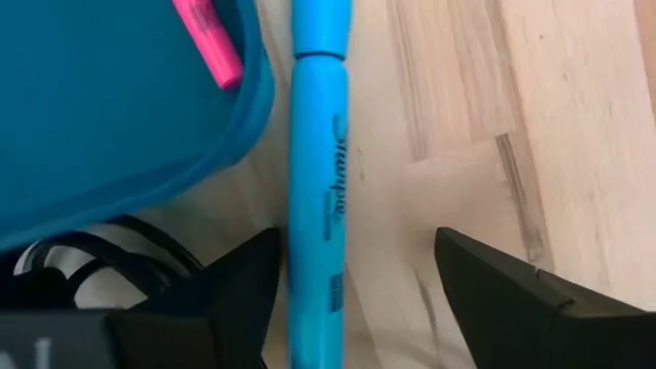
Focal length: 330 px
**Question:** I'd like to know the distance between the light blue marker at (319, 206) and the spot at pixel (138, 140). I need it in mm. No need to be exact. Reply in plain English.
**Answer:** About 58 mm.

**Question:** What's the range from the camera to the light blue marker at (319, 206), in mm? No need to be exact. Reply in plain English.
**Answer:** Estimated at 86 mm.

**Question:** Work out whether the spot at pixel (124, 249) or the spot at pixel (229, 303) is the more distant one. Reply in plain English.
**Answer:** The spot at pixel (124, 249) is further.

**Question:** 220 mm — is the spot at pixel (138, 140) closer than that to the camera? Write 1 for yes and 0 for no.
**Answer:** 1

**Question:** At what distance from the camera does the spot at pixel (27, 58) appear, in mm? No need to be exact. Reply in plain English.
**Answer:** Depth: 93 mm.

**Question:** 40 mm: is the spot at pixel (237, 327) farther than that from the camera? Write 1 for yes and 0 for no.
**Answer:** 1

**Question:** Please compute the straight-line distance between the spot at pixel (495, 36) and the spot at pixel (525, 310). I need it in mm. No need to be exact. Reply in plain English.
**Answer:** About 81 mm.

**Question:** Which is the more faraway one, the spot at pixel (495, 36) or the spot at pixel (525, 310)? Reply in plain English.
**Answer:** The spot at pixel (495, 36) is further.

